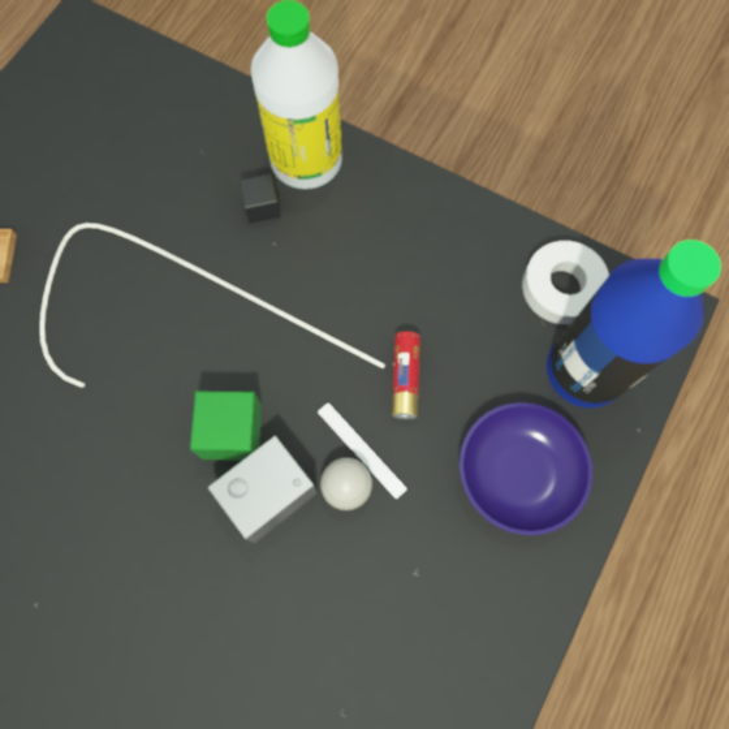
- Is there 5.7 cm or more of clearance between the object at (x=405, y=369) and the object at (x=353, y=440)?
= No
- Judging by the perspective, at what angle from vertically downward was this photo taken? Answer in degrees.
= 18
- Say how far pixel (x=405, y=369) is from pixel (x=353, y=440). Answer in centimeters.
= 7.2
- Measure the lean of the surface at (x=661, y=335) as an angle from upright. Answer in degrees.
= 27
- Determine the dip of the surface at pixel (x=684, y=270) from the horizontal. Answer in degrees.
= 0
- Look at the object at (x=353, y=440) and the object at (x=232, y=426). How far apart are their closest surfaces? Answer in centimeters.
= 4.7
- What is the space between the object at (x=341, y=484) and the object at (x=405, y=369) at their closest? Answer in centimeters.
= 4.9
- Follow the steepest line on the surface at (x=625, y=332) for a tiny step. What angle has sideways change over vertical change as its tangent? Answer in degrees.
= 26
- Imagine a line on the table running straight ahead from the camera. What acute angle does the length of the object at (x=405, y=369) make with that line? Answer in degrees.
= 2
